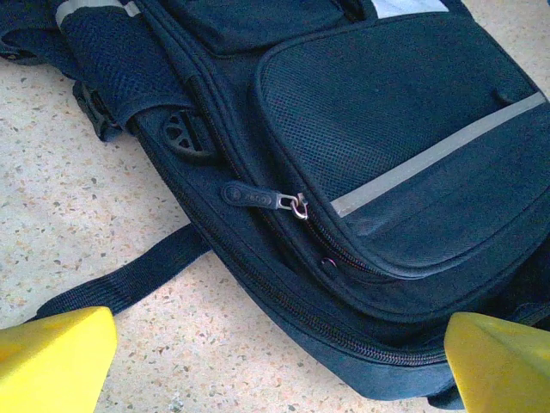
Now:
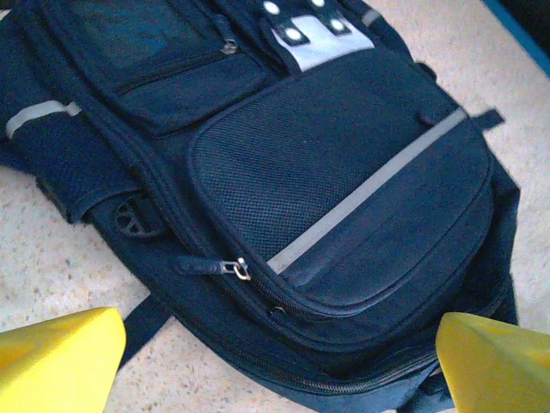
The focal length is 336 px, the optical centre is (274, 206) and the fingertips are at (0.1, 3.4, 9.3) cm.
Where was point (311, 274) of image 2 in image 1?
[375, 226]
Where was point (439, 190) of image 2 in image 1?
[514, 169]
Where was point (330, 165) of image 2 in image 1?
[402, 118]
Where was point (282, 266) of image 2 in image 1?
[346, 210]
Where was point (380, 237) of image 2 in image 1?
[452, 203]
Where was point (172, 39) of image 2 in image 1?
out of view
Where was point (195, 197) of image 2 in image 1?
[258, 119]
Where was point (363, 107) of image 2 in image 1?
[439, 69]
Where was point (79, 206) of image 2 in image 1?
[127, 107]
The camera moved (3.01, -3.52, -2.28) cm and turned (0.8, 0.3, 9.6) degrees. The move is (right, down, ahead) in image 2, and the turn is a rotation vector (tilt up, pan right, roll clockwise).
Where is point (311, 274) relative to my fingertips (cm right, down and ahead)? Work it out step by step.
Match in image 1: (375, 226)
Lens distortion: small
Corrected for the turn = (375, 226) rotated by (-0.8, -0.3, -9.6) degrees = (375, 214)
Shift in x = 375 - 311 = 64 px
Pixels from centre = 375 - 274 = 101 px
Depth = (focal length * move right - pixels from centre * move ahead) / shift = (336 * 3.01 - 101 * (-2.28)) / 64 = (1011.36 - (-230.28)) / 64 = 1241.64 / 64 = 19.4 cm
Right of the camera = (x - centre x) * depth / focal length = (311 - 274) * 19.4 / 336 = 2.1 cm
Down from the camera = (y - centre y) * depth / focal length = (274 - 206) * 19.4 / 336 = 3.9 cm
From the fingertips = (right, down, depth) - fingertips = (2.1, 3.9, 19.4) - (0.1, 3.4, 9.3) = (2.0, 0.5, 10.1) cm
Between the fingers? no
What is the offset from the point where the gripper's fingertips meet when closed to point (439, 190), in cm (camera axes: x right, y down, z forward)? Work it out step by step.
Match in image 1: (514, 169)
Lens distortion: small
Corrected for the turn = (514, 169) rotated by (-0.8, -0.3, -9.6) degrees = (502, 135)
Shift in x = 502 - 439 = 63 px
Pixels from centre = 502 - 274 = 228 px
Depth = (focal length * move right - pixels from centre * move ahead) / shift = (336 * 3.01 - 228 * (-2.28)) / 63 = (1011.36 - (-519.84)) / 63 = 1531.2 / 63 = 24.3 cm
Right of the camera = (x - centre x) * depth / focal length = (439 - 274) * 24.3 / 336 = 11.9 cm
Down from the camera = (y - centre y) * depth / focal length = (190 - 206) * 24.3 / 336 = -1.2 cm
From the fingertips = (right, down, depth) - fingertips = (11.9, -1.2, 24.3) - (0.1, 3.4, 9.3) = (11.8, -4.6, 15.0) cm
Between the fingers? no
